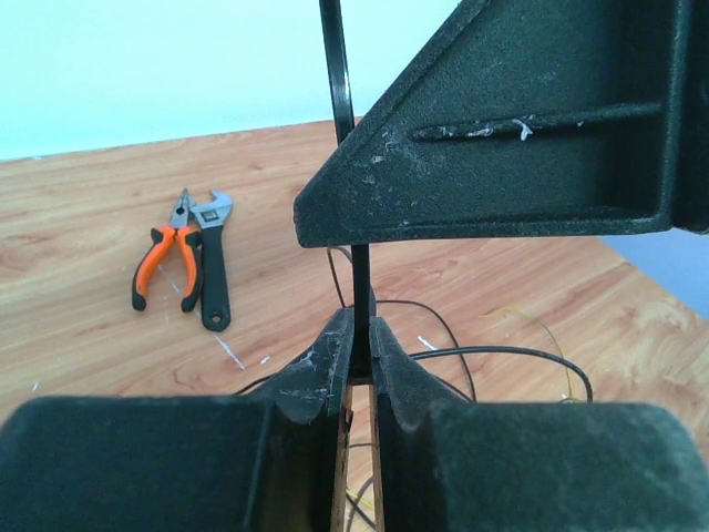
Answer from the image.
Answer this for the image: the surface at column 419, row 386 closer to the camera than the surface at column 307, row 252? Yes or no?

yes

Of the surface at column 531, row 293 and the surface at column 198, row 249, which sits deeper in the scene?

the surface at column 531, row 293

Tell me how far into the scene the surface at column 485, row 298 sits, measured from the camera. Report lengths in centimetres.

48.9 centimeters

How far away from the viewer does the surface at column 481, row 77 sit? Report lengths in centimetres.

9.1 centimeters

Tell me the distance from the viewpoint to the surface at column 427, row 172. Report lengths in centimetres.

9.8 centimeters

